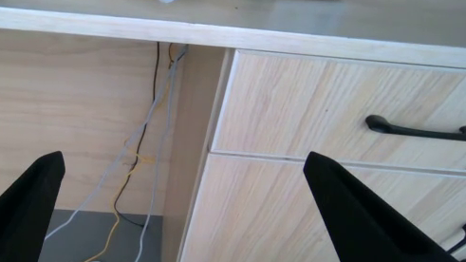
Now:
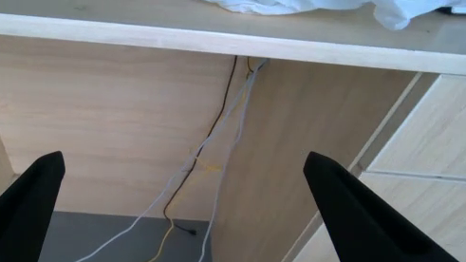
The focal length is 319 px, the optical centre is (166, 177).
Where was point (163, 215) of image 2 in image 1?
[114, 210]
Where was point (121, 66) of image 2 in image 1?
[47, 58]
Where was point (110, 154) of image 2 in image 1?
[53, 147]
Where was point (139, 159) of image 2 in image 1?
[82, 152]
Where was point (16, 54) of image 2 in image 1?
out of view
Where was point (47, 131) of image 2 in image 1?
out of view
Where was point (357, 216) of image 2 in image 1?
on the gripper
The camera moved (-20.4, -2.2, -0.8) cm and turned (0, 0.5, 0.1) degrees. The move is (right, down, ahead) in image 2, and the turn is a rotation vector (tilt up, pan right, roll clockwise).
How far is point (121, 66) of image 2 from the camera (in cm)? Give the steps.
Same point in image 1: (47, 58)
Lens distortion: small
Without the rotation = (47, 58) rotated by (0, -0.5, -0.1) degrees = (44, 58)
Parallax in x = 44 - 121 = -77 px
Pixels from centre = 44 - 166 = -122 px
Depth = (focal length * move right - pixels from centre * move ahead) / parallax = (319 * (-20.4) - (-122) * (-0.8)) / (-77) = (-6507.6 - 97.6) / (-77) = -6605.2 / (-77) = 85.8 cm
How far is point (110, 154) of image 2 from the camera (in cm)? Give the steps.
Same point in image 1: (53, 147)
Lens distortion: small
Without the rotation = (53, 147) rotated by (0, -0.5, -0.1) degrees = (50, 147)
Parallax in x = 50 - 110 = -60 px
Pixels from centre = 50 - 166 = -116 px
Depth = (focal length * move right - pixels from centre * move ahead) / parallax = (319 * (-20.4) - (-116) * (-0.8)) / (-60) = (-6507.6 - 92.8) / (-60) = -6600.4 / (-60) = 110.0 cm
